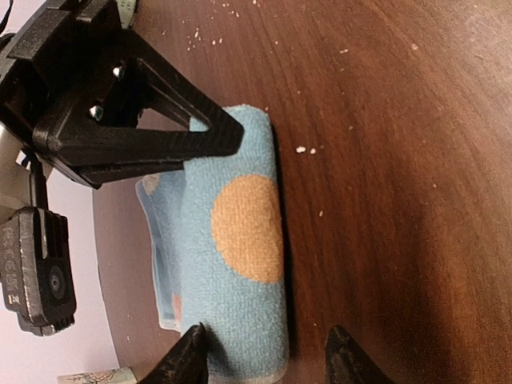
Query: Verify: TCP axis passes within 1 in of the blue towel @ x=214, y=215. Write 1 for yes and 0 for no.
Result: 0
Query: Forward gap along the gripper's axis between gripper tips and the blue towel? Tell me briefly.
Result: Roughly 1.4 in ahead of the tips.
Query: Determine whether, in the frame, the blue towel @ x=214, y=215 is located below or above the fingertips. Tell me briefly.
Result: The blue towel @ x=214, y=215 appears above the fingertips in the frame.
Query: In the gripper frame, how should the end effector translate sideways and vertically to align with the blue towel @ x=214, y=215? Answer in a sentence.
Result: Move 0.9 in left and 1.4 in up.
